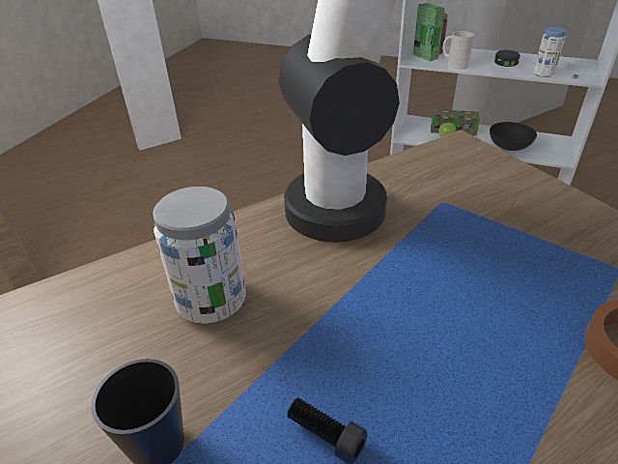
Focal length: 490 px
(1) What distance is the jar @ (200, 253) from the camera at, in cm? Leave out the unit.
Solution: 47.1
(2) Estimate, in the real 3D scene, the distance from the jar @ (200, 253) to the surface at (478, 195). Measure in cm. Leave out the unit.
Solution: 43.6
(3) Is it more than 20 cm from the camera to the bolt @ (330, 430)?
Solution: Yes.
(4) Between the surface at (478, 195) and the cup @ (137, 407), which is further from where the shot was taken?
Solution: surface at (478, 195)
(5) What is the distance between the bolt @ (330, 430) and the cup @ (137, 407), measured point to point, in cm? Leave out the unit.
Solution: 16.9
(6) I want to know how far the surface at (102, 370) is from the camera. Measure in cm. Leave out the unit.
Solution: 49.4
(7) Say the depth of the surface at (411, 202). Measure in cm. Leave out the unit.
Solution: 70.8
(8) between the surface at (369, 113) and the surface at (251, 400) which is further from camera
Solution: surface at (369, 113)
